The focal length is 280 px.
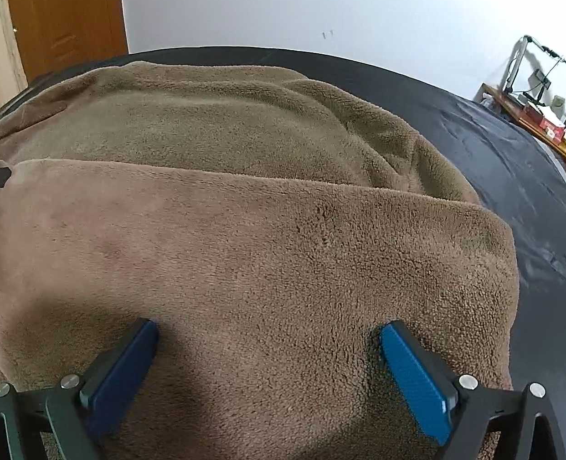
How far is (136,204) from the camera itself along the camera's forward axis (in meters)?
0.136

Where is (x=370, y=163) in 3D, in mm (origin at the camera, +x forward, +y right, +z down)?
(182, 59, -45)

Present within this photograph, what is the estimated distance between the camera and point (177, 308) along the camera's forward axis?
0.106 meters

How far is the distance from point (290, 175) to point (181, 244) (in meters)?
0.078

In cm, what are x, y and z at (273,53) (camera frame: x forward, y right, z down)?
(40.1, -1.3, -29.2)

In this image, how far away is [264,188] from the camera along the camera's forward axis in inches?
5.51

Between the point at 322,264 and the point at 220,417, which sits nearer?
the point at 220,417

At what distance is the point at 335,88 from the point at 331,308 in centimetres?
19.1

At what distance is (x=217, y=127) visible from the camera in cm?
19.7

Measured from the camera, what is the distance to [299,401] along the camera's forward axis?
9.0cm

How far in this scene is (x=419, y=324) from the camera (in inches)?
4.15

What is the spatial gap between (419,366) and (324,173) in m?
0.124

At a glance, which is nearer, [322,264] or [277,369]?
[277,369]

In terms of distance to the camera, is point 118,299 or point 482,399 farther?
point 118,299

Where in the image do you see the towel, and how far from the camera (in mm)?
(242,249), 123 mm

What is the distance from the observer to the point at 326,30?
45.57 inches

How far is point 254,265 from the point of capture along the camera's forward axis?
0.118 meters

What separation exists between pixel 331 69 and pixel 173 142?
0.300 meters
